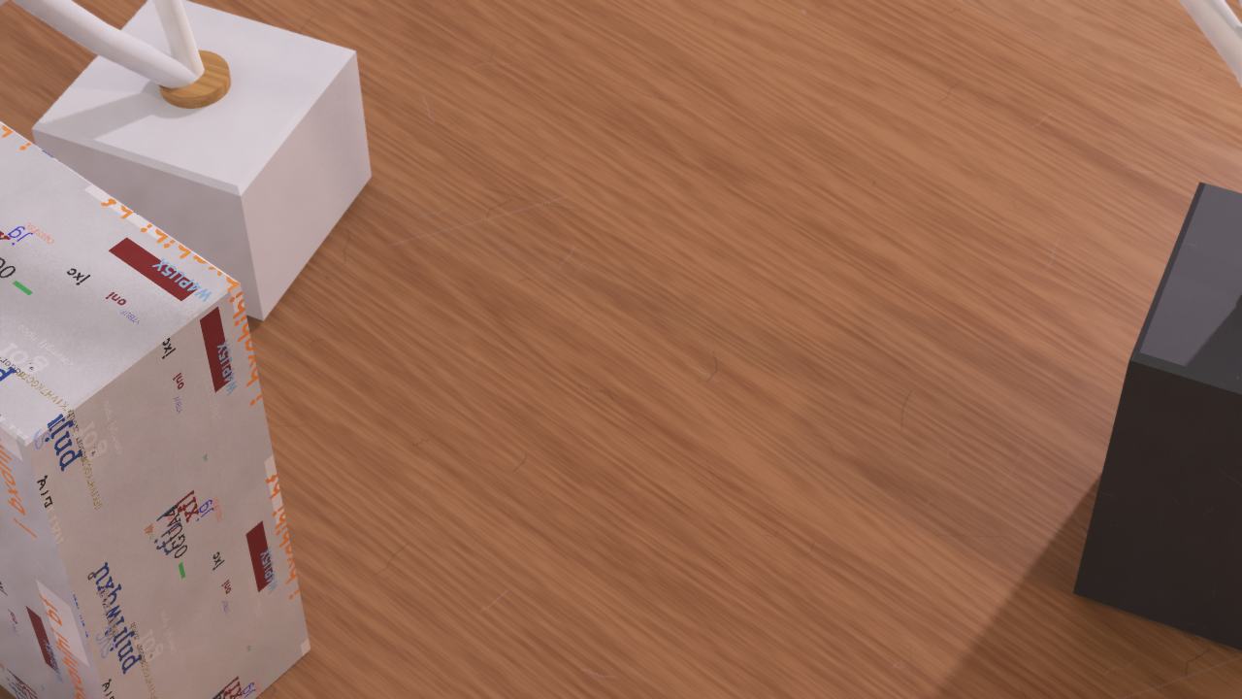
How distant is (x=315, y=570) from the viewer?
709 millimetres

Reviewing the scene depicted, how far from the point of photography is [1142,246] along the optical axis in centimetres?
80.1

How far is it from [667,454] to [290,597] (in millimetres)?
141

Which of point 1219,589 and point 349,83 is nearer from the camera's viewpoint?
point 1219,589

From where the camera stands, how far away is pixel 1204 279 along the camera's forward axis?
0.635m

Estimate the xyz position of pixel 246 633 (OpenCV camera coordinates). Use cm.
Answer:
(-10.8, 8.2, 65.4)

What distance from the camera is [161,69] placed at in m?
0.750

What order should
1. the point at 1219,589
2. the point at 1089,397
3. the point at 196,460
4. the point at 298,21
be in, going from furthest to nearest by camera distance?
the point at 298,21 → the point at 1089,397 → the point at 1219,589 → the point at 196,460

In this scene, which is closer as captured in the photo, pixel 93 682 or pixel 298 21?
pixel 93 682

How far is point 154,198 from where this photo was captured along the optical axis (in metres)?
0.754

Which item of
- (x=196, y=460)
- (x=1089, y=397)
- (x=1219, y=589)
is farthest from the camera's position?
(x=1089, y=397)

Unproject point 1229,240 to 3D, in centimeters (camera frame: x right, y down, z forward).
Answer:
(17.4, -3.1, 64.5)

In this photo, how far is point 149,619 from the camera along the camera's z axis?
611 millimetres

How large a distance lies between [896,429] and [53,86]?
35.3 cm

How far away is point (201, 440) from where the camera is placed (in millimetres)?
588

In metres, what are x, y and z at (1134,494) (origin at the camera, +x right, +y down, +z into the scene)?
(0.149, 0.042, 0.655)

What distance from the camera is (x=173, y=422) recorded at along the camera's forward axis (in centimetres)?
57.5

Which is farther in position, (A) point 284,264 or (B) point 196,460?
(A) point 284,264

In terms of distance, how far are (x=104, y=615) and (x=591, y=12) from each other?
38.0 cm

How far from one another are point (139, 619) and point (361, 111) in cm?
25.2

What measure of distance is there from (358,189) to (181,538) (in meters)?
0.241

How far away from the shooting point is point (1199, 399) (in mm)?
617

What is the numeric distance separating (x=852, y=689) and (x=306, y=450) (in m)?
0.197
